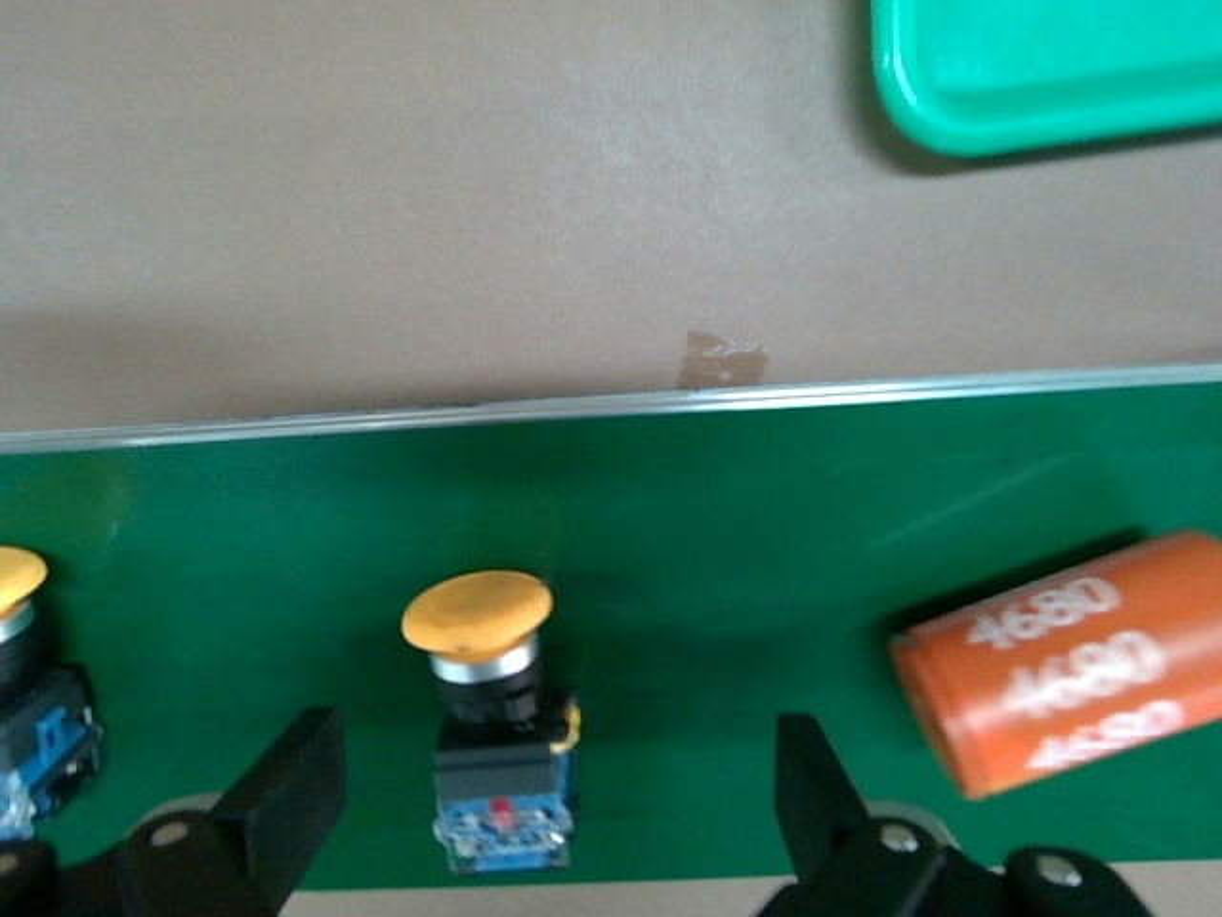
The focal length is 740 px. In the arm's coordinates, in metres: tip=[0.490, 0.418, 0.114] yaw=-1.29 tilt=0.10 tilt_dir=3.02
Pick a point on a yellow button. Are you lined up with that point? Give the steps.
Yellow button: at (487, 709)
Spot straight below the gripper: (582, 638)
Offset right in the image ≈ -0.023 m
Offset up in the image ≈ -0.011 m
Image right, in the arm's axes = (cos(yaw), sin(yaw)) = (cos(-1.29), sin(-1.29)) = (0.277, -0.961)
Image up, in the arm's axes = (-sin(yaw), cos(yaw)) = (0.961, 0.277)
Move = offset right · image right + offset up · image up = -0.023 · (0.277, -0.961) + (-0.011) · (0.961, 0.277) = (-0.017, 0.019) m
Target = tip + move = (0.490, 0.418) + (-0.017, 0.019) = (0.473, 0.437) m
Length of the move = √((-0.017)² + 0.019²) = 0.025 m
Lined up (within 0.02 m)? 0.025 ≥ 0.02, so no
